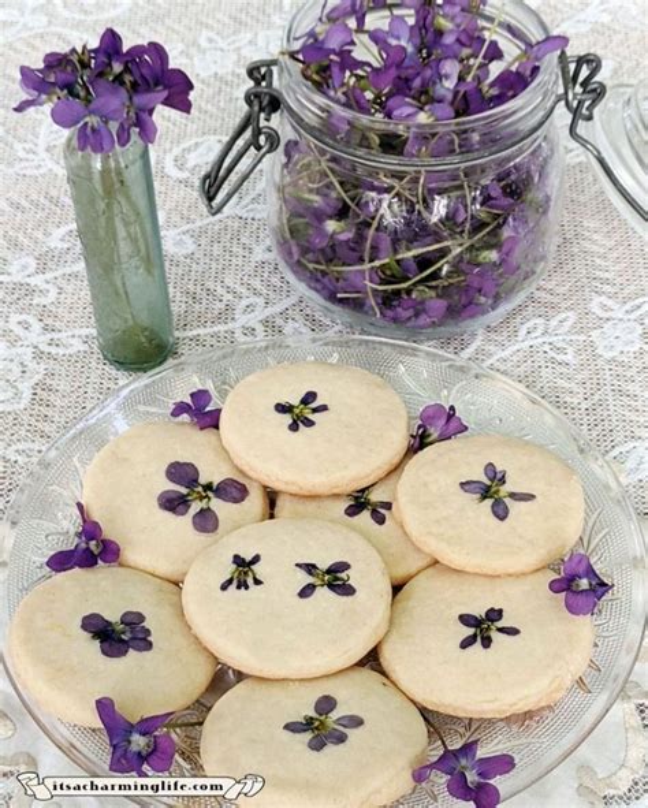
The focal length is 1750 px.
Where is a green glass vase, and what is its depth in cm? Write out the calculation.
Location: (122, 253)
Edge pixels: (73, 133), (144, 368)
Span in pixels = √((144 - 73)² + (368 - 133)²) = 245 px
Actual span ≈ 8.9 cm
Depth = focal length × actual span / span in pixels = 1750 × 8.9 / 245 = 63.6 cm
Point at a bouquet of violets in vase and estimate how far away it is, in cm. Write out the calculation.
Location: (115, 182)
Edge pixels: (104, 32), (137, 368)
Span in pixels = √((137 - 104)² + (368 - 32)²) = 338 px
Actual span ≈ 11.7 cm
Depth = focal length × actual span / span in pixels = 1750 × 11.7 / 338 = 60.6 cm
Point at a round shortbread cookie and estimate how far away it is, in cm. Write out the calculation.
Location: (475, 666)
Edge pixels: (384, 639), (592, 647)
Span in pixels = √((592 - 384)² + (647 - 639)²) = 208 px
Actual span ≈ 6.4 cm
Depth = focal length × actual span / span in pixels = 1750 × 6.4 / 208 = 53.8 cm
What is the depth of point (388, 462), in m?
0.590
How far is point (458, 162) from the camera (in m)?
0.615
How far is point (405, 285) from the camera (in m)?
0.644
